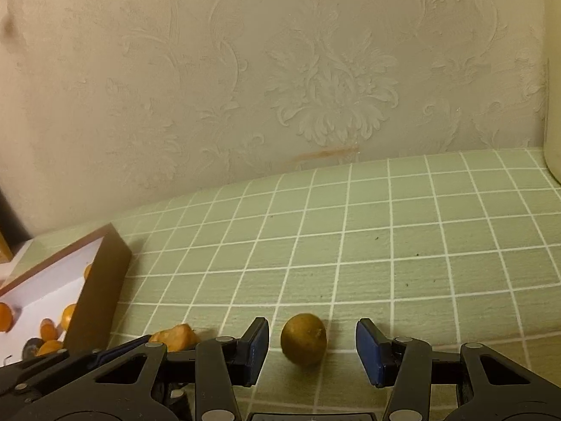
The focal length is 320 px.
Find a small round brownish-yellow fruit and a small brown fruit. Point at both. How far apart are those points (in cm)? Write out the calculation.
Small round brownish-yellow fruit: pixel (304, 334), depth ≈ 16.3 cm
Small brown fruit: pixel (47, 330), depth ≈ 23.8 cm
Gap across the image ≈ 27.1 cm
Depth gap = 23.8 − 16.3 = 7.5 cm
Total distance = √(gap across the image² + depth gap²) = √(27.1² + 7.5²) = 28.1 cm
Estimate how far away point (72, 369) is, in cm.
13.3
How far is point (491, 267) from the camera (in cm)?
18.6
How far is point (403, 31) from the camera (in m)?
0.245
